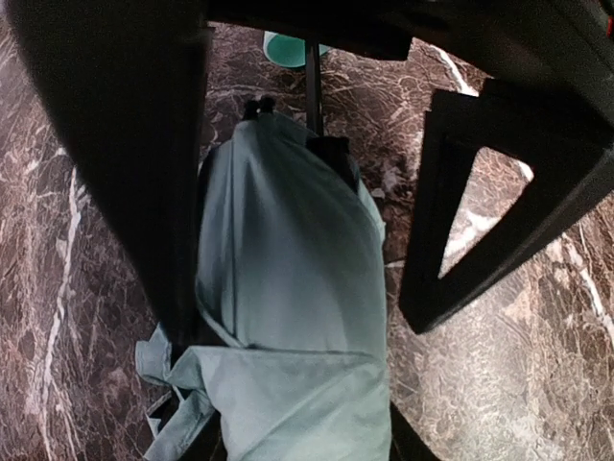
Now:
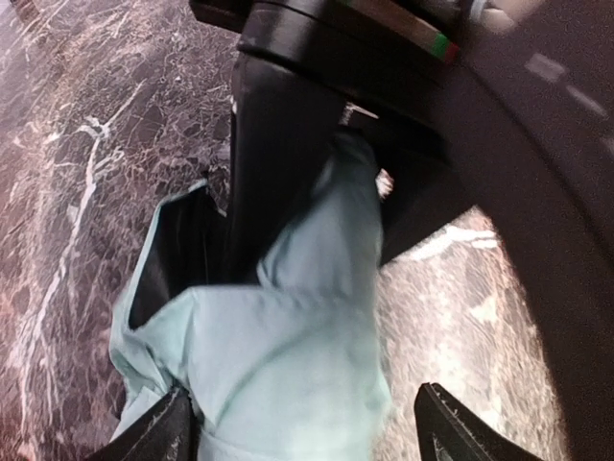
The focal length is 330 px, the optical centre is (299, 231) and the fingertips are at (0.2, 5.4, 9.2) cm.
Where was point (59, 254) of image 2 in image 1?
[55, 294]
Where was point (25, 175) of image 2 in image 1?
[10, 211]
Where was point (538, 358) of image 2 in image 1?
[576, 351]
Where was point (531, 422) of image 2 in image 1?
[570, 419]
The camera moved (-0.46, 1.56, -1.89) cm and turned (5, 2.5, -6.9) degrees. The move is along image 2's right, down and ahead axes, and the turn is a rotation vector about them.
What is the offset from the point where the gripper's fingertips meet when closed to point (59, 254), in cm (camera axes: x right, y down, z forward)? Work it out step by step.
Match in image 1: (55, 294)
Lens distortion: large, but it mostly cancels out here
Corrected for the turn = (55, 294) rotated by (-5, -2.5, 6.9) degrees = (19, 295)
Shift in y = 295 − 254 = 41 px
Pixels from centre = 295 − 231 = 64 px
Depth = (focal length × move down − pixels from centre × move ahead) ÷ shift = (330 × 1.56 − 64 × (-1.89)) ÷ 41 = (514.8 − (-120.96)) ÷ 41 = 635.76 ÷ 41 = 15.5 cm
Right of the camera ≈ -13.9 cm
Down from the camera ≈ 1.3 cm
Offset = (right, down, depth) − fingertips = (-13.9, 1.3, 15.5) − (0.2, 5.4, 9.2) = (-14.1, -4.1, 6.3) cm
Would the fingertips close on that exact spot? no
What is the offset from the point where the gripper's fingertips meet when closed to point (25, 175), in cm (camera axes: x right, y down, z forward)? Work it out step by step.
Match in image 1: (10, 211)
Lens distortion: too large to triangulate
Estimated depth ≈ 16.9 cm
Right of the camera ≈ -18.8 cm
Down from the camera ≈ -3.9 cm
Offset = (right, down, depth) − fingertips = (-18.8, -3.9, 16.9) − (0.2, 5.4, 9.2) = (-19.0, -9.3, 7.7) cm
Would the fingertips close on that exact spot? no
